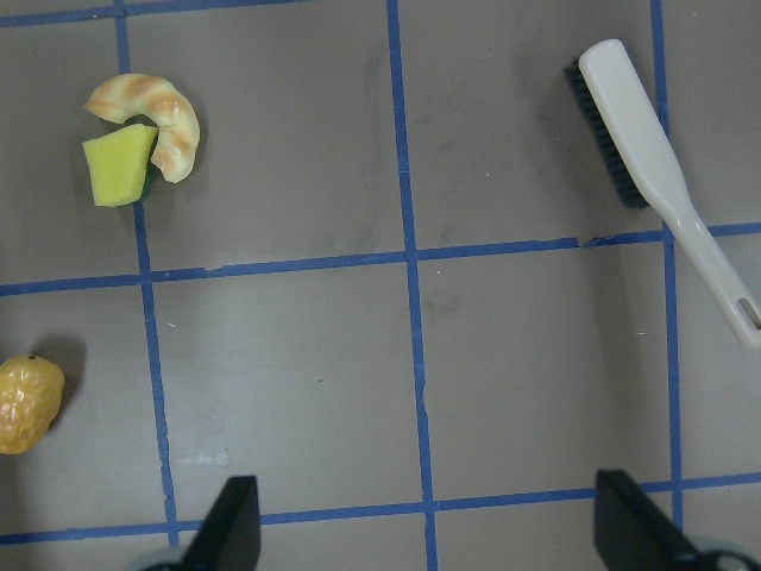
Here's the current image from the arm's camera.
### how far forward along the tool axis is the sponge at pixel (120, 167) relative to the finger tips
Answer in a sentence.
It's 329 millimeters.

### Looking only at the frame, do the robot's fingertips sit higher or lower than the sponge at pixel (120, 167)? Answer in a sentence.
The robot's fingertips are lower in the frame.

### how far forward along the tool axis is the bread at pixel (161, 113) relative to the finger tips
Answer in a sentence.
It's 331 millimeters.

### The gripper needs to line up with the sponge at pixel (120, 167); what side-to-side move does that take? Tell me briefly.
About 240 millimeters left.

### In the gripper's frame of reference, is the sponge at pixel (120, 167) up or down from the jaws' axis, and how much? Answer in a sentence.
Move 131 millimeters up.

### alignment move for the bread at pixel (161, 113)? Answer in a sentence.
Move the gripper 204 millimeters left and 176 millimeters up.

